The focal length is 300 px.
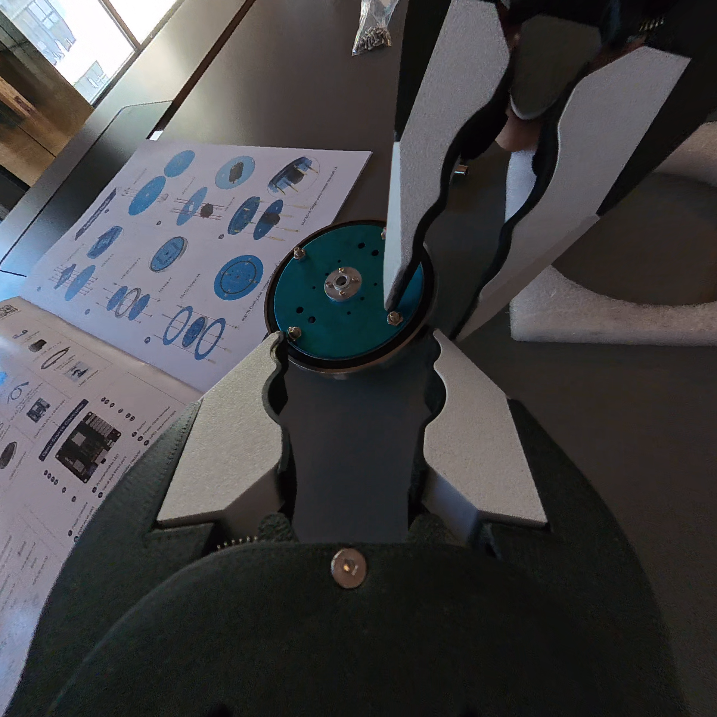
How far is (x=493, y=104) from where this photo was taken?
0.10m

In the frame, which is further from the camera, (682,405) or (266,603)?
(682,405)

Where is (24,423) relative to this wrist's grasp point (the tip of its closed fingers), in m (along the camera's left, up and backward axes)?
(0.217, -0.057, -0.043)

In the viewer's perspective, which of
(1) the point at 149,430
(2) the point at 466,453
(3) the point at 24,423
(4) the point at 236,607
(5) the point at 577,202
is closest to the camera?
(4) the point at 236,607

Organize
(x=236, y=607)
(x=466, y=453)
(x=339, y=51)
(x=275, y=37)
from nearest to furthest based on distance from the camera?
(x=236, y=607) → (x=466, y=453) → (x=339, y=51) → (x=275, y=37)

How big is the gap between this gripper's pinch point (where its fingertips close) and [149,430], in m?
0.13

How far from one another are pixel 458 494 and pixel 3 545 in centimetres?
26.2

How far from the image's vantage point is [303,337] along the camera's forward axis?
0.15m

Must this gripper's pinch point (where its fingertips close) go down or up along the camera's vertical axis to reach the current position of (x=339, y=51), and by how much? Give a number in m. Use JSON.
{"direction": "up", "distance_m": 0.288}

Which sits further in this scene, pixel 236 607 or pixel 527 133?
pixel 527 133

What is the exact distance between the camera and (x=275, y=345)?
0.12m

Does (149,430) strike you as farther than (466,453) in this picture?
Yes

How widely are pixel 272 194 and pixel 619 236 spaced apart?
0.758 feet

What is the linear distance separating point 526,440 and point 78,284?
13.84 inches

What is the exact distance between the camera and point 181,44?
417 millimetres

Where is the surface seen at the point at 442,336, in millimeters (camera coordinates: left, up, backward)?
(-34, 9, -123)

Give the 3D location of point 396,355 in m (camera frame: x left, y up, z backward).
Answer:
(-0.017, 0.001, -0.140)

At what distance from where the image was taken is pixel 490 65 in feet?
0.31

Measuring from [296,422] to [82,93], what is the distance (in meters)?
4.08

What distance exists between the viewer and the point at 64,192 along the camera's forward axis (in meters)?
0.34

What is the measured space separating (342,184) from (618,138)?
17.2 centimetres

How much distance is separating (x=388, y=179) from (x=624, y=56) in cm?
14.5

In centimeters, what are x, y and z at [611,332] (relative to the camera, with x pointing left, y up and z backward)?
(-10.8, 1.1, -12.8)

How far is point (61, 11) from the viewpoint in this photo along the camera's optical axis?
237.6 centimetres

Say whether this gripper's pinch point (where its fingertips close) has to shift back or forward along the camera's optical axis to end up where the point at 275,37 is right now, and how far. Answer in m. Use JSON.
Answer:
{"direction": "forward", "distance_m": 0.192}

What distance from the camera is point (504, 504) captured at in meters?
0.06

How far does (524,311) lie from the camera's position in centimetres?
14.0
